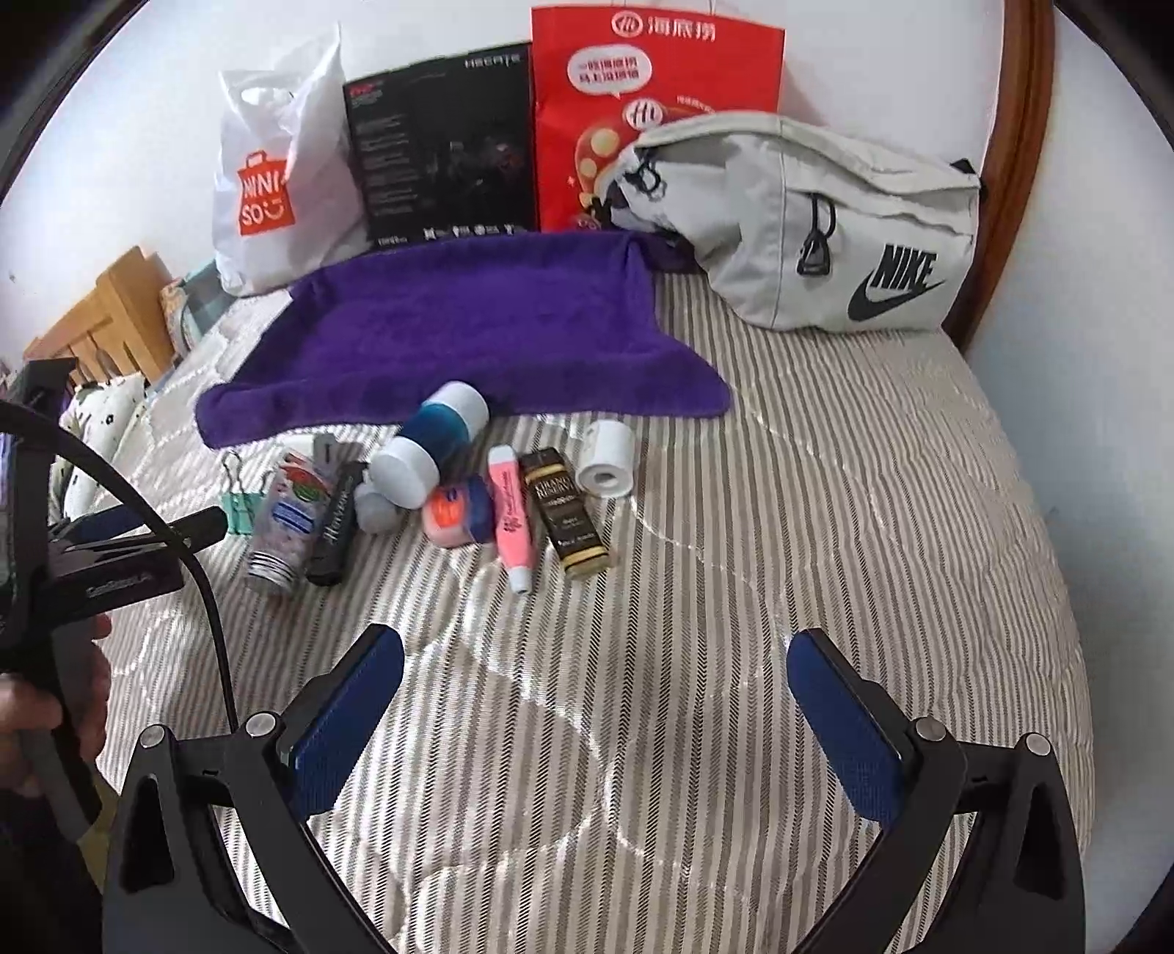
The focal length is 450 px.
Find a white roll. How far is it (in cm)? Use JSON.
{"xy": [607, 459], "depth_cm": 22.4}
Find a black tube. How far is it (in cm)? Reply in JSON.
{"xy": [334, 522], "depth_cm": 22.0}
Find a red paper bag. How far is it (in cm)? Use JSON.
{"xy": [654, 118], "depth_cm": 29.6}
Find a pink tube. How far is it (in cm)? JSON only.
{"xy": [511, 514], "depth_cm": 22.2}
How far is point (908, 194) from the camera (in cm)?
26.2
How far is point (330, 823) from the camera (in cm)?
13.8
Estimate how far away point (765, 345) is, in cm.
32.8
